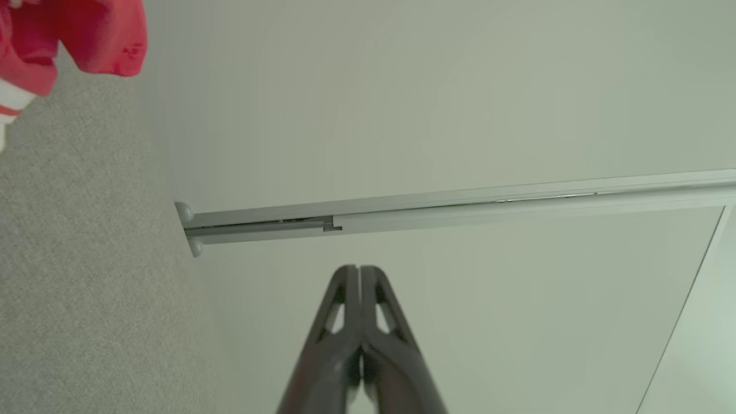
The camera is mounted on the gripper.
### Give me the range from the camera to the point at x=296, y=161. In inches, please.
It's about 28.4 in away.

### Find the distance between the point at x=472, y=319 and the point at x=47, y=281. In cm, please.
I'd say 82.4 cm.

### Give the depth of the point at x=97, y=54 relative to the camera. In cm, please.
Roughly 18.4 cm from the viewpoint.

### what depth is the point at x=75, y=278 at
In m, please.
Roughly 0.222 m from the viewpoint.

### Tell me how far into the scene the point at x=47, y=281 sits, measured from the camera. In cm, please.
Looks like 20.0 cm.

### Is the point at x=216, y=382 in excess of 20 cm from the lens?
yes

